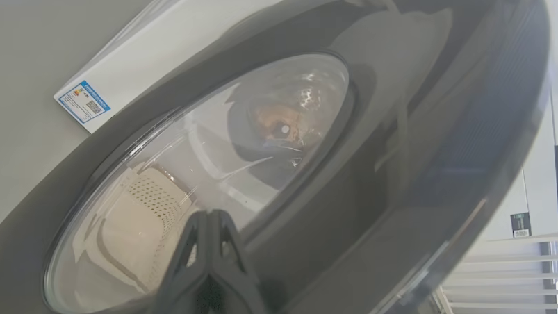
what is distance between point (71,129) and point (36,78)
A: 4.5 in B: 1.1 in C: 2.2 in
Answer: A
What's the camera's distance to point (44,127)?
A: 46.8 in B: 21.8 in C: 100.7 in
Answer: B
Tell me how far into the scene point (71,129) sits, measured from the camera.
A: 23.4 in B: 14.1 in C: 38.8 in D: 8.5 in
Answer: A
